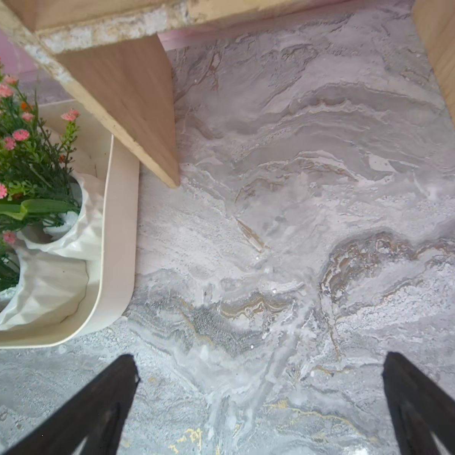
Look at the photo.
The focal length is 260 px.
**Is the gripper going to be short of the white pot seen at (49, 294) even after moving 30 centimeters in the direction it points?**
no

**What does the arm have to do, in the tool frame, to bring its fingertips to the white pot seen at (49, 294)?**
0.222 meters to the left / 0.097 meters down / 0.147 meters forward

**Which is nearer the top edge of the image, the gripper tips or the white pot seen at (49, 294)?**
the white pot seen at (49, 294)

